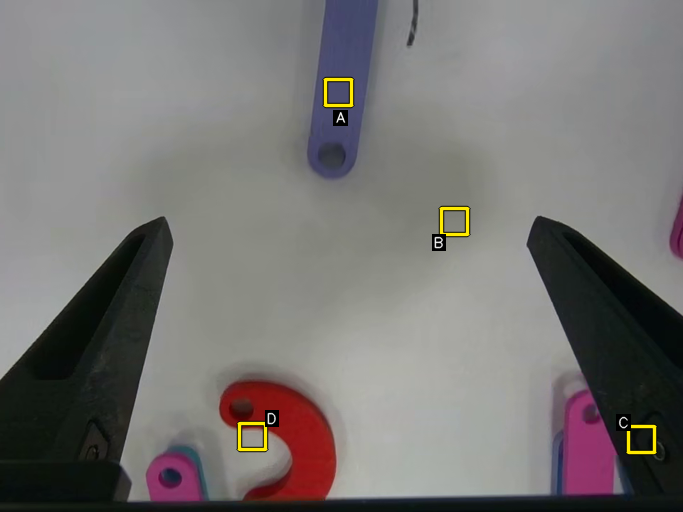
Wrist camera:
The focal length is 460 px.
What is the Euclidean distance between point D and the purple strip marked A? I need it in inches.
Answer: 5.6 inches
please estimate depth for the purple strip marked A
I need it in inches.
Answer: 6.4 inches
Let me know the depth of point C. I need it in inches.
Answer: 3.3 inches
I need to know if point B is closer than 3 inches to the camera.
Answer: No
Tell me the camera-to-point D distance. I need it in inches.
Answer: 7.6 inches
